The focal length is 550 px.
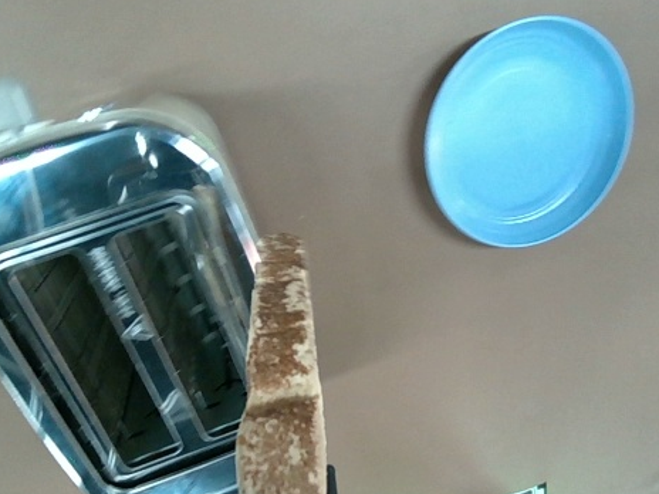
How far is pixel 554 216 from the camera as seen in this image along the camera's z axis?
20.99 inches

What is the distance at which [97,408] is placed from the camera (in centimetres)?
31.3

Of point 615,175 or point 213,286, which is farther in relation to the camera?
point 615,175

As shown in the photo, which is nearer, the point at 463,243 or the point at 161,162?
the point at 161,162

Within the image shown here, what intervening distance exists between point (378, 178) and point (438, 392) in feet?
0.814

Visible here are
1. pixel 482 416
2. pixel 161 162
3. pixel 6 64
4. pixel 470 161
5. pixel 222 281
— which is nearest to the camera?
pixel 161 162

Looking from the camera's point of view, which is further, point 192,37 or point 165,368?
point 192,37

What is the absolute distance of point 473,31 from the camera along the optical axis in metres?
0.475

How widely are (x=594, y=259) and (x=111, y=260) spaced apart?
0.487m

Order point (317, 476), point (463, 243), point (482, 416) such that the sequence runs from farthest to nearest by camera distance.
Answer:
point (482, 416), point (463, 243), point (317, 476)

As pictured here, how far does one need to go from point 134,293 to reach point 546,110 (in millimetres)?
395

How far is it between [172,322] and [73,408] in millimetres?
72

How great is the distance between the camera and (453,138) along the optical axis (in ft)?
1.613

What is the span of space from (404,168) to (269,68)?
0.144 metres

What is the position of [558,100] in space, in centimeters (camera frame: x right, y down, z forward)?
(20.7, -13.2, 50.4)

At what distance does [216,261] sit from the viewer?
0.984ft

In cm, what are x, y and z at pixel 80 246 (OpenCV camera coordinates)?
(-12.6, 0.0, 28.0)

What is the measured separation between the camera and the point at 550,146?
1.693ft

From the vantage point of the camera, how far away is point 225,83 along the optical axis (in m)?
0.445

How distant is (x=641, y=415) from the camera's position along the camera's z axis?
66.7cm

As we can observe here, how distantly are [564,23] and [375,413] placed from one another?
0.407 meters

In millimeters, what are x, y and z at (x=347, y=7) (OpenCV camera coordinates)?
(14, -188, 448)

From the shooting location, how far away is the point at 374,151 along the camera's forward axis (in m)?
0.488
